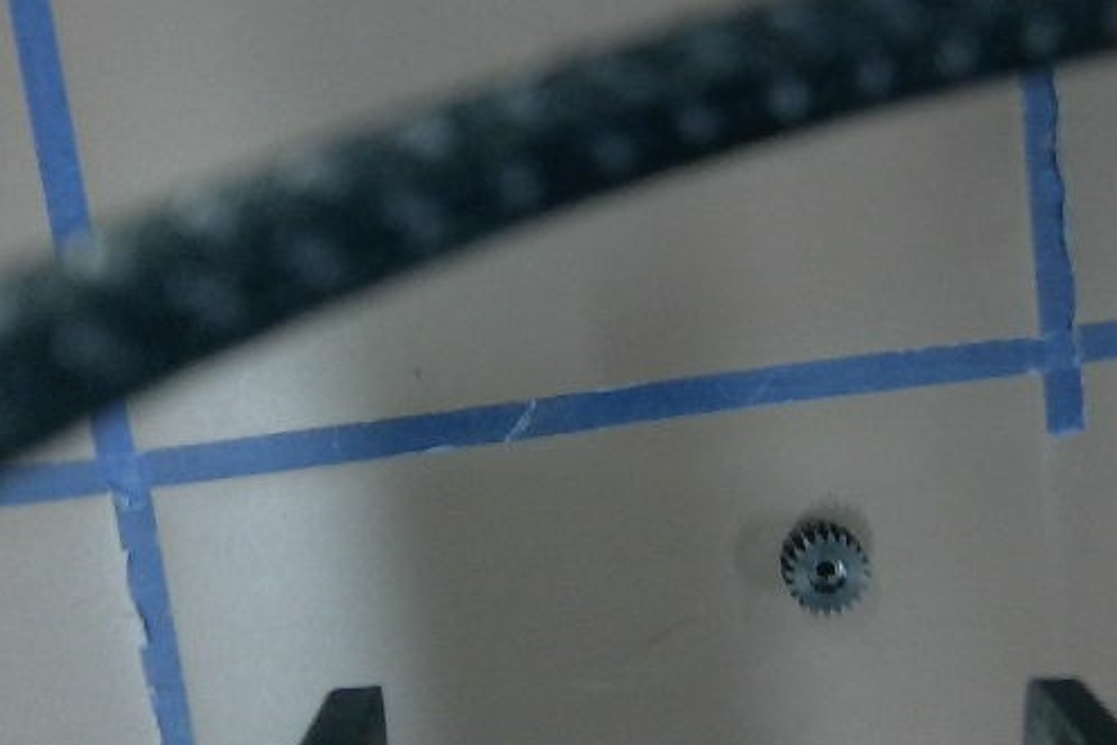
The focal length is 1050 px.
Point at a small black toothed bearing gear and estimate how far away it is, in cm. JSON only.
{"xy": [824, 561], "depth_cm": 27.2}
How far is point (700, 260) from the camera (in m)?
0.265
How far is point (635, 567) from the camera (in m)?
0.275
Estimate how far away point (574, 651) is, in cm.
27.8
